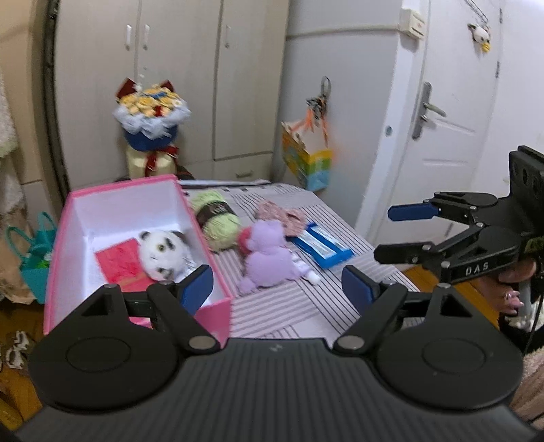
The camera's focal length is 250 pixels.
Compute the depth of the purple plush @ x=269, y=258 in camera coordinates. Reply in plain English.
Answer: Approximately 14.6 in.
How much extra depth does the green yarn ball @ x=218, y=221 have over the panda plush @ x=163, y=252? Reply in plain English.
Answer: It's 3.6 in farther away.
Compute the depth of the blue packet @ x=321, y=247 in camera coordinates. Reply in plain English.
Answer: It's roughly 18.1 in from the lens.
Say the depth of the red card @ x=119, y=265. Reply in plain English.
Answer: About 14.2 in from the camera.
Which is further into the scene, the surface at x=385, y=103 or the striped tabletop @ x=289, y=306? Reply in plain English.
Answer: My answer is the surface at x=385, y=103.
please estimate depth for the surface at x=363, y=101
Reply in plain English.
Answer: Roughly 31.0 in from the viewpoint.
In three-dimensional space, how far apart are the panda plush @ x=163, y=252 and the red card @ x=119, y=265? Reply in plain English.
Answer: Looks like 4.5 in.
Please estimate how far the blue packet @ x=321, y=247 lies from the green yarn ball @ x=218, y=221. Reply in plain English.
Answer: My estimate is 7.6 in.
